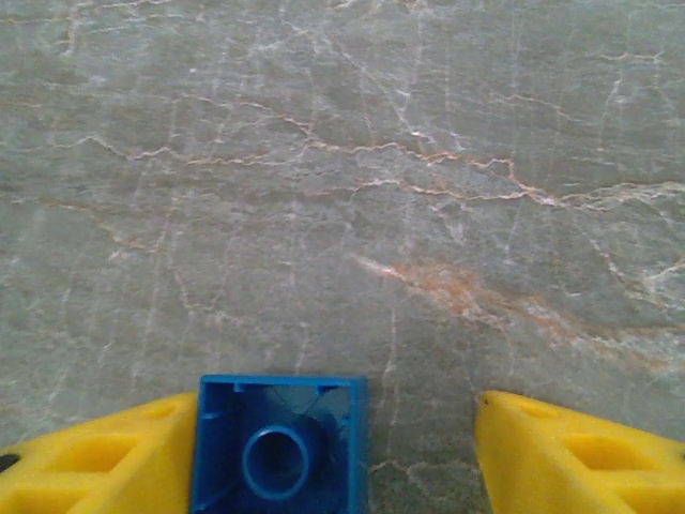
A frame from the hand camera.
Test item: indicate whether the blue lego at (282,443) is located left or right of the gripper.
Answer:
The answer is left.
